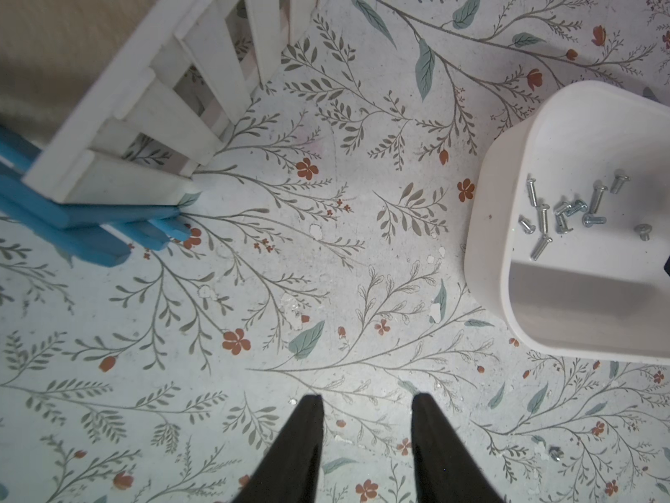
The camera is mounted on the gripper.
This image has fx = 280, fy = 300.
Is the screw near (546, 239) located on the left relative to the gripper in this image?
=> no
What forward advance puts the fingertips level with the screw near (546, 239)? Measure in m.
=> 0.159
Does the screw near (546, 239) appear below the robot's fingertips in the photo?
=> no
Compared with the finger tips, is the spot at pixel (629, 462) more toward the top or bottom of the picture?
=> bottom
